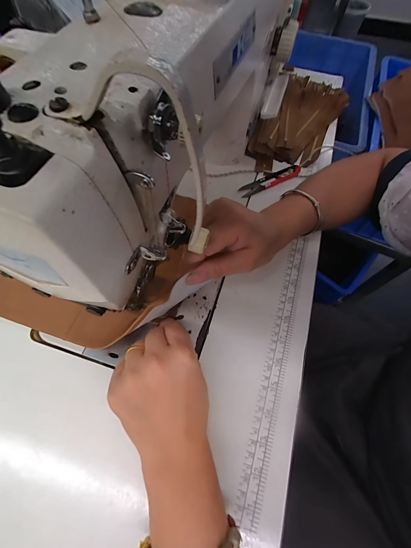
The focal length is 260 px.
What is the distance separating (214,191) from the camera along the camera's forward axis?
0.405m

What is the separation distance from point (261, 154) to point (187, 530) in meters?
0.452

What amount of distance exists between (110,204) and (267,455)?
259mm

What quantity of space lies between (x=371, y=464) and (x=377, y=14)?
9.432 ft

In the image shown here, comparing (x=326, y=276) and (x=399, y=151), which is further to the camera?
(x=326, y=276)

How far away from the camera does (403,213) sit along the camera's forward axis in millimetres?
311

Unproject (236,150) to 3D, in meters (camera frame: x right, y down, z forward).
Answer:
(0.047, -0.189, 0.391)

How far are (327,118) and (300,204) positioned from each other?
0.278 meters

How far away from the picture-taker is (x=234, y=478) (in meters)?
0.232

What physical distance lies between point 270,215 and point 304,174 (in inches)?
7.07

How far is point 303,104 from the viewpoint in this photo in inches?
18.28

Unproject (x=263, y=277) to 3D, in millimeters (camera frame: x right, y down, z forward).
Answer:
(75, 5, 328)

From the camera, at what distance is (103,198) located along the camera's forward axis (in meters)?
0.113

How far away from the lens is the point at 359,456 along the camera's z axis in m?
0.338

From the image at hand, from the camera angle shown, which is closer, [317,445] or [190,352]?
[190,352]

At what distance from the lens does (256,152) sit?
0.413 meters

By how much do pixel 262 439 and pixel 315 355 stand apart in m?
0.252

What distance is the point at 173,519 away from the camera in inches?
7.02

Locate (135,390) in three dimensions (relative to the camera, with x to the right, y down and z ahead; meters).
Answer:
(-0.053, 0.090, 0.196)

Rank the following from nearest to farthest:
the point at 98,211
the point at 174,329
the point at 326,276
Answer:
the point at 98,211, the point at 174,329, the point at 326,276

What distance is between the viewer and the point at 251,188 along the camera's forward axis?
1.276 feet

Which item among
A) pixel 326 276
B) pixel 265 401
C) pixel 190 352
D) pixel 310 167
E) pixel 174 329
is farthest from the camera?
pixel 326 276

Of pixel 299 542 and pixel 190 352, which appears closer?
pixel 190 352
